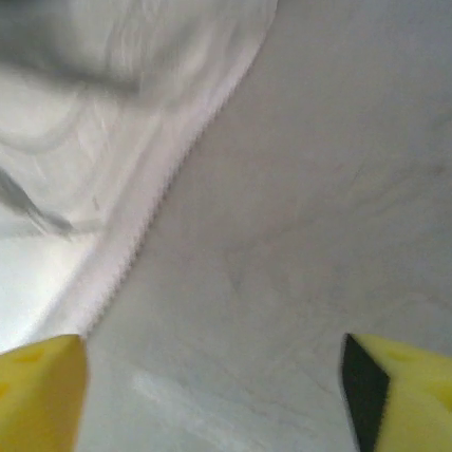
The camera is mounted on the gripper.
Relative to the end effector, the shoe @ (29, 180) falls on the left.
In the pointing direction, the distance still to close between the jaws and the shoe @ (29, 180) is 58 millimetres.
